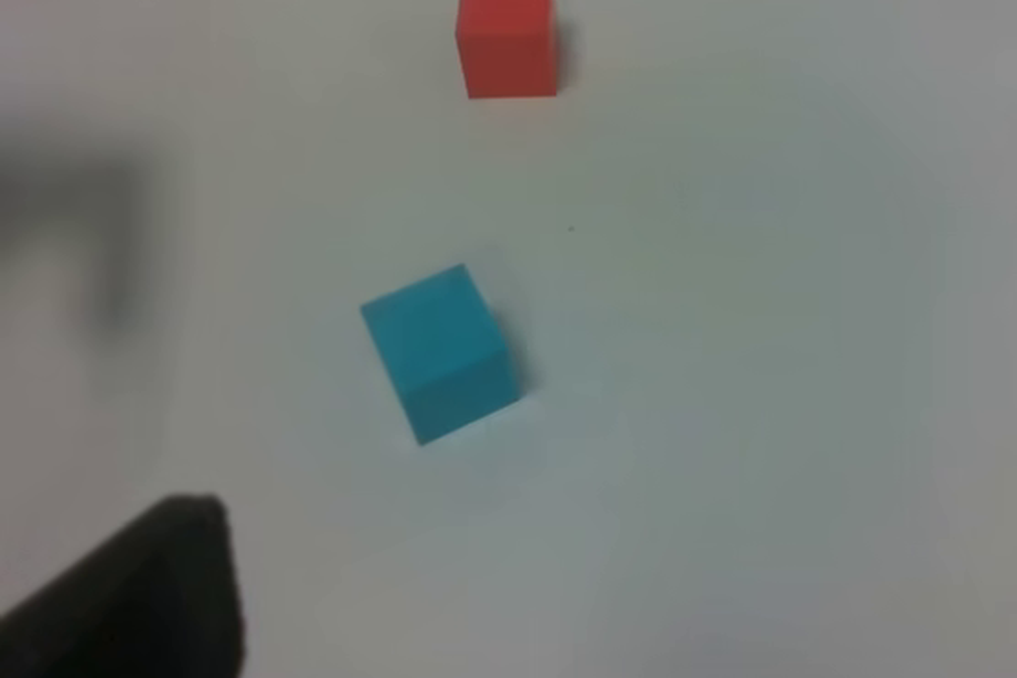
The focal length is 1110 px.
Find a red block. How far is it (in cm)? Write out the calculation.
Pixel: (505, 30)
Opposite edges: (456, 34), (555, 34)
Apparent size = 555 - 456 = 99 px
Physical size ≈ 4.2 cm
Distance = focal length × physical size / apparent size = 1110 × 4.2 / 99 = 47.1 cm
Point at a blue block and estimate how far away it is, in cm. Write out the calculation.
Pixel: (436, 335)
Opposite edges: (413, 284), (474, 419)
Apparent size = √((474 - 413)² + (419 - 284)²) = 148 px
Physical size ≈ 5.3 cm
Distance = focal length × physical size / apparent size = 1110 × 5.3 / 148 = 39.8 cm
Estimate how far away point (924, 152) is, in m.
0.48
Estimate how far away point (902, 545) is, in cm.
36.7
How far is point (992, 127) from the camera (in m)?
0.49
